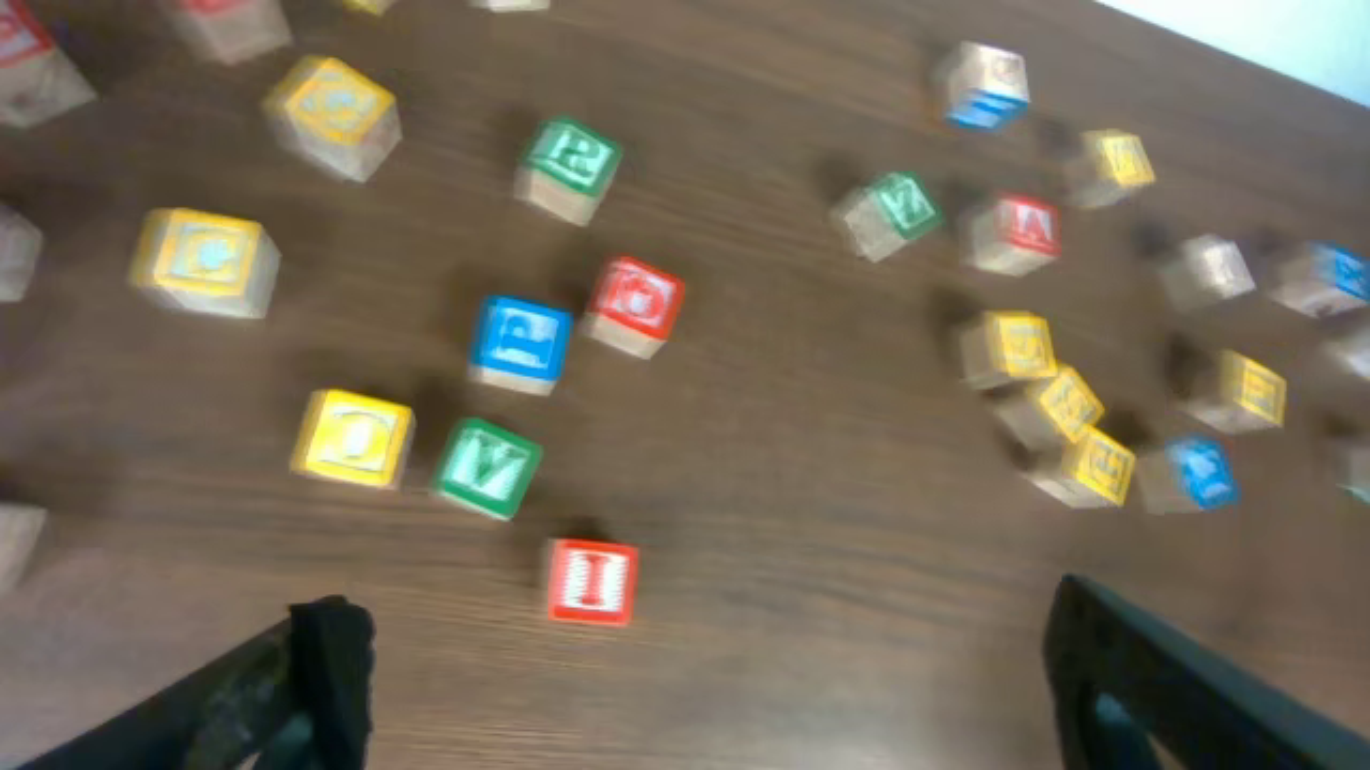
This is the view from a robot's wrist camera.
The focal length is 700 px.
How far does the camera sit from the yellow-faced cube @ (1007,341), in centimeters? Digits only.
35.0

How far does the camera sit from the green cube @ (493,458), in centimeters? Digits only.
26.7

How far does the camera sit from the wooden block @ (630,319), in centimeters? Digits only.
29.5

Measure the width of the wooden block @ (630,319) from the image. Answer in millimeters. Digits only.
35

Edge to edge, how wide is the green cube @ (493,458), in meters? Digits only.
0.034

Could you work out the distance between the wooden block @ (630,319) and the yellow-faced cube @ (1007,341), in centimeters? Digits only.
19.3

